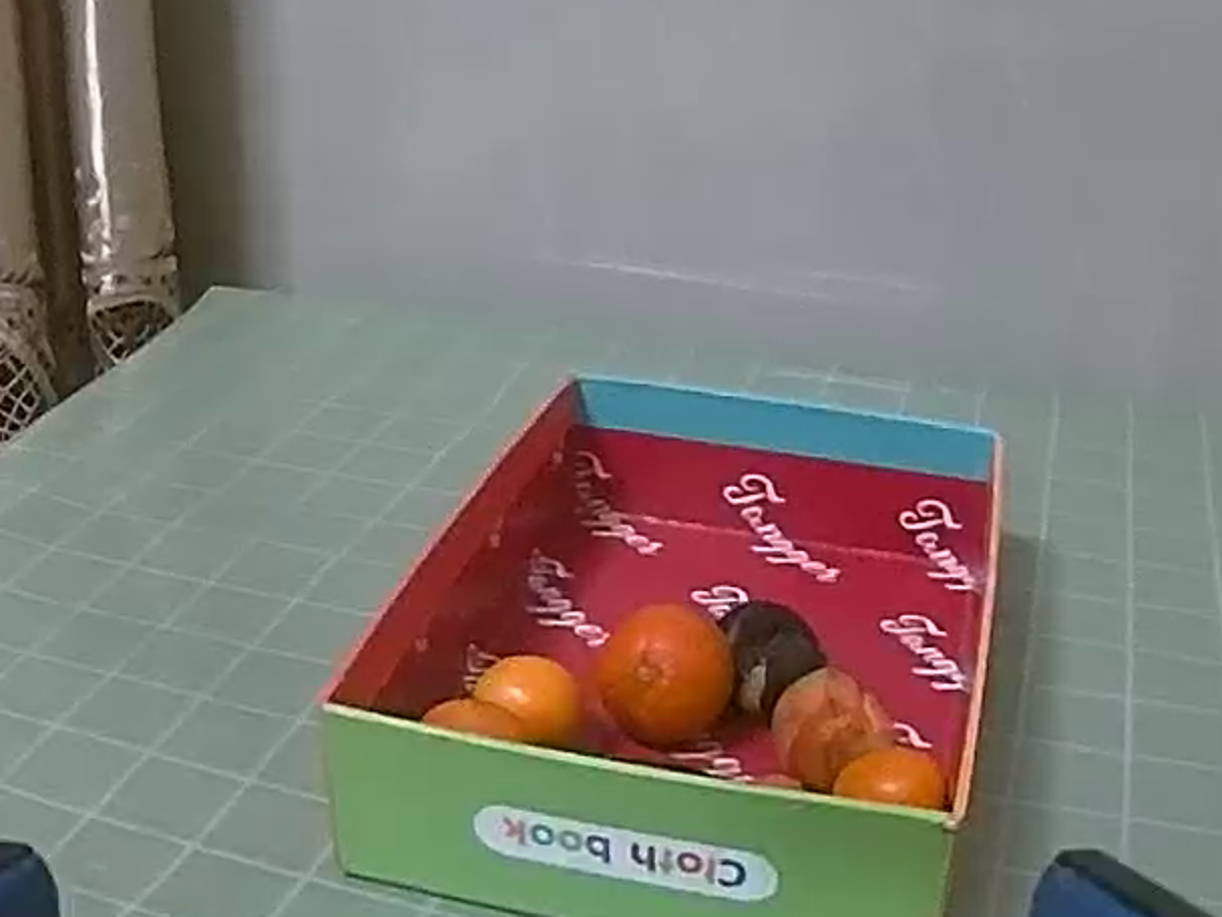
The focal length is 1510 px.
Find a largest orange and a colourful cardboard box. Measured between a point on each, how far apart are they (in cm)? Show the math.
Largest orange: pixel (662, 670), depth: about 44.0 cm
Colourful cardboard box: pixel (628, 497), depth: about 59.0 cm
Difference across the image: about 5.2 cm
Depth difference = 59.0 - 44.0 = 15.0 cm
Total distance = sqrt(difference across the image^2 + depth difference^2) = sqrt(5.2^2 + 15.0^2) = 15.9 cm
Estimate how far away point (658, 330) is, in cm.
82.3
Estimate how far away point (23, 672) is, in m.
0.495
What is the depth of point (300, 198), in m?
0.869
